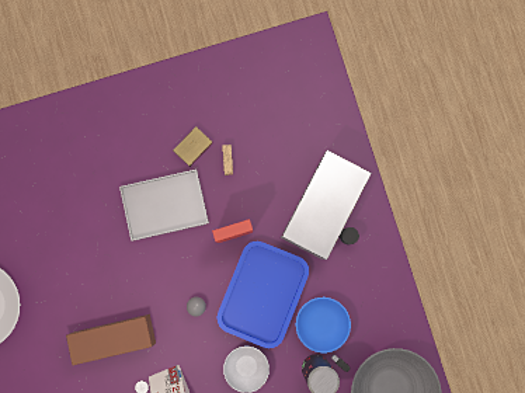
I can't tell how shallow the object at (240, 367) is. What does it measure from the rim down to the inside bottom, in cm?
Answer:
3.3 cm
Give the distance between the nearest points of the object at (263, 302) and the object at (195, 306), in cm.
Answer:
2.4 cm
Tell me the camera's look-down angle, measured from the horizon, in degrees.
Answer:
84 degrees
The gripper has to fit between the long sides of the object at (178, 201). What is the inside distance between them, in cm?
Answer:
10.1 cm
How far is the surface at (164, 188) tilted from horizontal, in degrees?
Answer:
0 degrees
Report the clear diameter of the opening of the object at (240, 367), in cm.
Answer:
8.1 cm
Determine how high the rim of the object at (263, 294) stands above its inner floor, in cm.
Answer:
1.5 cm
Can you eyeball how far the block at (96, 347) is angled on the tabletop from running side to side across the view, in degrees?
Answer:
13 degrees
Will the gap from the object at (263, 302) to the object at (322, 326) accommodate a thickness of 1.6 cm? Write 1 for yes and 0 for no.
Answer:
0
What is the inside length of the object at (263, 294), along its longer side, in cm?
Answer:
16.2 cm
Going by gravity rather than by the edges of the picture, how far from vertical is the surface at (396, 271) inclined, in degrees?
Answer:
90 degrees
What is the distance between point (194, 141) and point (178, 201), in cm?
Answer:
11.9 cm
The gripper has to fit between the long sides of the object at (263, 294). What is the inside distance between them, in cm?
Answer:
11.3 cm
